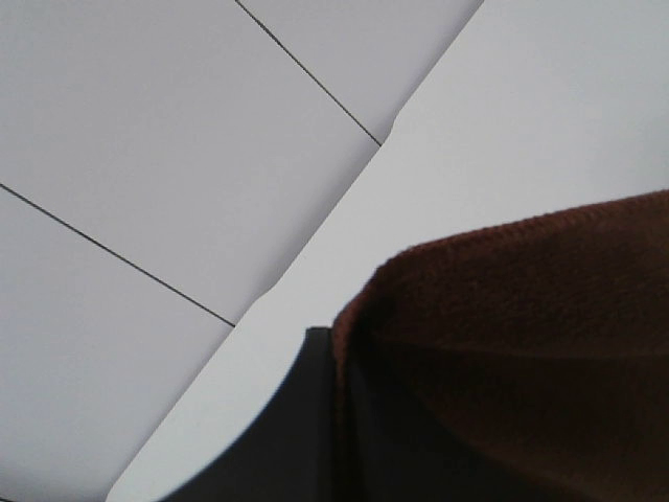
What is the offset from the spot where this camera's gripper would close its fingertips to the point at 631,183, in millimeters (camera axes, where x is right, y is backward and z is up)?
(272, -353, 72)

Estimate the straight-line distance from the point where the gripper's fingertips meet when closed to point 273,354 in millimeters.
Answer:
629

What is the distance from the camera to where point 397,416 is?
0.080 meters

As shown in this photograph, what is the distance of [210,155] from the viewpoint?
2.339 feet

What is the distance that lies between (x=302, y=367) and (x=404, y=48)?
782 millimetres

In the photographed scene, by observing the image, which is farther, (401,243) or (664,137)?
(401,243)

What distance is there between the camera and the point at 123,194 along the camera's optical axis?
2.224 feet

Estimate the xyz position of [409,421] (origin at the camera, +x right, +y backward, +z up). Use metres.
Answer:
(0.011, -0.078, -0.029)

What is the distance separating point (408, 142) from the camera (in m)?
0.798

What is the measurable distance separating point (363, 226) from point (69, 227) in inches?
15.44

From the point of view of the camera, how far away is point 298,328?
0.718 m

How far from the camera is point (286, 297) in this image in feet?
2.586

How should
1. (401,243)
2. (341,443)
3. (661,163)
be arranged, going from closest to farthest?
1. (341,443)
2. (661,163)
3. (401,243)

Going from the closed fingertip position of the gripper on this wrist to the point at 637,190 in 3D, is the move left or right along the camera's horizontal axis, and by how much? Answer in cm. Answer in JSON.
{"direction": "right", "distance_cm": 27.2}

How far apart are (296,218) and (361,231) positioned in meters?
0.120

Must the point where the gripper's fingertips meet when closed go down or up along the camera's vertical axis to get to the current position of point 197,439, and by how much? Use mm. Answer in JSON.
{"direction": "down", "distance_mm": 271}

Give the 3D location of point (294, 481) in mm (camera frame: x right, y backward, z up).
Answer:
(-5, -63, -30)

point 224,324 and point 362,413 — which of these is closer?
point 362,413

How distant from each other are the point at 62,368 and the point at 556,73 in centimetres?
76.8

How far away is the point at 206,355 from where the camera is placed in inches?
32.70

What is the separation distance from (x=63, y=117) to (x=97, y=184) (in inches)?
3.51

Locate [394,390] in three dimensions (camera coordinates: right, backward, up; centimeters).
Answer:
(1.0, -8.7, -2.7)

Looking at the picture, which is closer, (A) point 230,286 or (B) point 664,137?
(B) point 664,137

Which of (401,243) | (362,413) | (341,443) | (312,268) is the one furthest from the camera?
(312,268)

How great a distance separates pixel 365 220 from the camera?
29.81 inches

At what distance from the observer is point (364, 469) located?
69 mm

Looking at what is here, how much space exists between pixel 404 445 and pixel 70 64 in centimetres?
65.3
